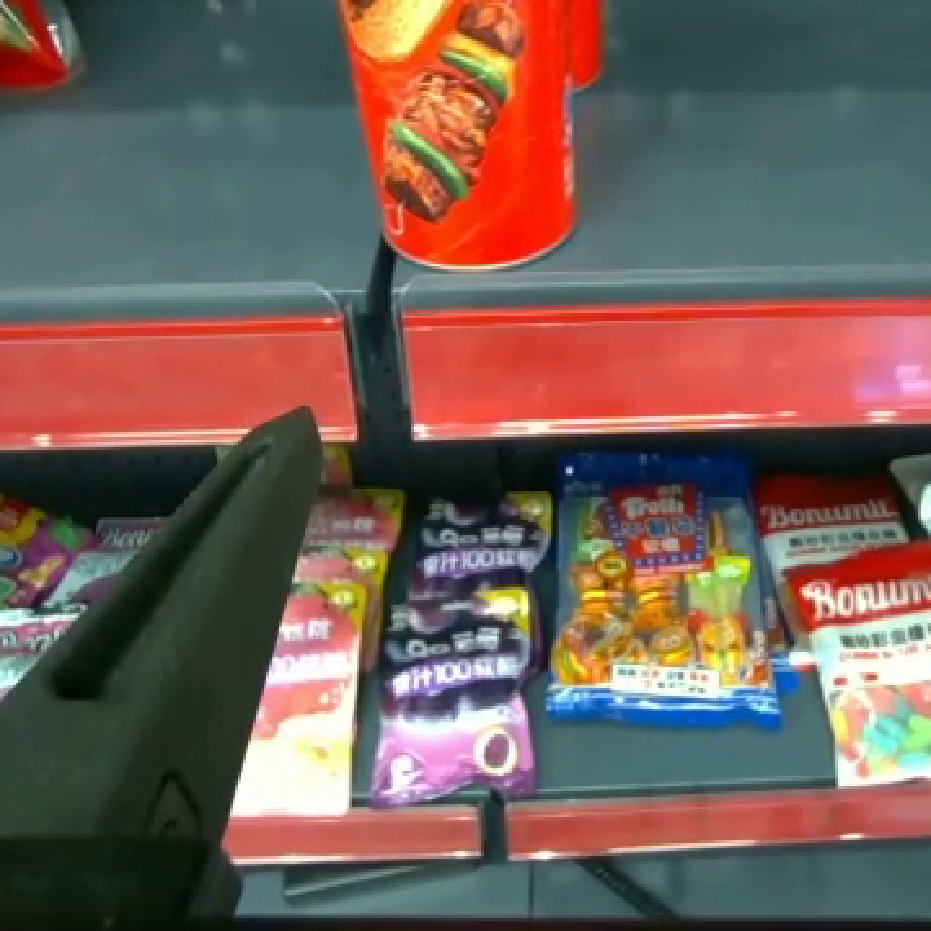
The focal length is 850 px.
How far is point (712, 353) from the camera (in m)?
0.248
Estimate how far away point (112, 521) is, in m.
0.697
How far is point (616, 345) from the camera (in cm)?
24.7
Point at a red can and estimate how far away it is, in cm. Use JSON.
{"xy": [461, 60], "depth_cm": 21.2}
